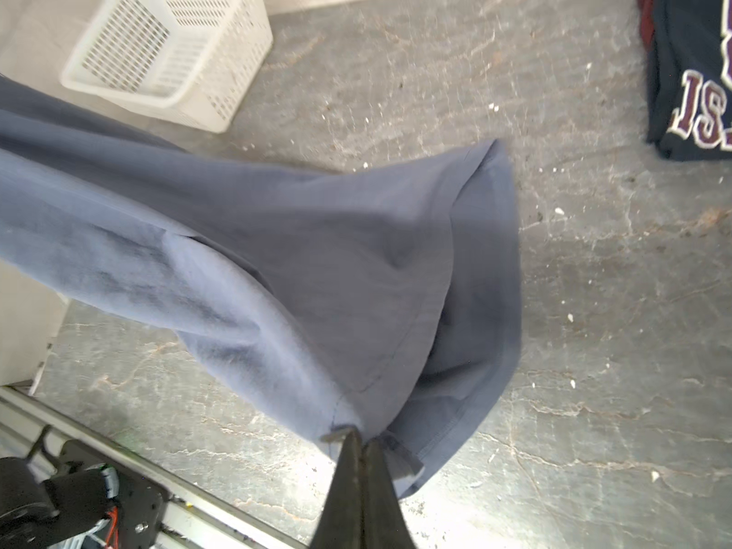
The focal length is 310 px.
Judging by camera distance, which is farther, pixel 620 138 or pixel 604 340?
pixel 620 138

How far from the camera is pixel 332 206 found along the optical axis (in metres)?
0.384

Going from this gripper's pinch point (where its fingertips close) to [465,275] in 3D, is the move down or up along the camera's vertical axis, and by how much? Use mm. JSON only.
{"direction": "up", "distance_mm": 49}

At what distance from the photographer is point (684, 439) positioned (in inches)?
9.71

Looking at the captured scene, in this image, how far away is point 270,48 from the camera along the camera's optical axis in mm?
542

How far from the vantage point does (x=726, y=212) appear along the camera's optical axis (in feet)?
0.919

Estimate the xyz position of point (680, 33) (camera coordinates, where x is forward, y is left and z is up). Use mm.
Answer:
(302, -308, 221)

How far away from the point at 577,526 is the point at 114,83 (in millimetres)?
915

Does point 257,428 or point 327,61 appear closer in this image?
point 257,428

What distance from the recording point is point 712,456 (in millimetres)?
239

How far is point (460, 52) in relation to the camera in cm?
41.8

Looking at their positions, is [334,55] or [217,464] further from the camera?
[334,55]

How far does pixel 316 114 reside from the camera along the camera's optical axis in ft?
1.526

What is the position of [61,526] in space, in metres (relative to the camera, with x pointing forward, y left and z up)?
(0.311, 0.310, -0.240)

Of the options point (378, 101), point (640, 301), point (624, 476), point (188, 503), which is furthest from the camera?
point (378, 101)

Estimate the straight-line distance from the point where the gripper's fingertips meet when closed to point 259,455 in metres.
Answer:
0.311

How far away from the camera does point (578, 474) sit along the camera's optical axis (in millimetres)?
260

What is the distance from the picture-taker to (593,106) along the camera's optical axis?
34.4cm

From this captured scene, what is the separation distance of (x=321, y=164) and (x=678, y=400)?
441mm

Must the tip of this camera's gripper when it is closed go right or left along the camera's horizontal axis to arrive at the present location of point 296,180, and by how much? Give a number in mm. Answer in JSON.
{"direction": "left", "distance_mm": 90}

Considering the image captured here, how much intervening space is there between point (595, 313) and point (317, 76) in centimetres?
48.3

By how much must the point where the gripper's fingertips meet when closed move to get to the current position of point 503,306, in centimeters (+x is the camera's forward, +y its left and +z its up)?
(21.6, -14.0, 2.0)

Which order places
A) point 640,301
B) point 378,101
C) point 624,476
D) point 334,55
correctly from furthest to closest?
1. point 334,55
2. point 378,101
3. point 640,301
4. point 624,476

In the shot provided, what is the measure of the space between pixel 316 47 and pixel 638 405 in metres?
0.606

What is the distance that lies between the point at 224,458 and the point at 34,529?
16.6cm

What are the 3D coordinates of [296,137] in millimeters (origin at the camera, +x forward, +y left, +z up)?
(464, 106, 194)

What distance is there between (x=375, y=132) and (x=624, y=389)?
381mm
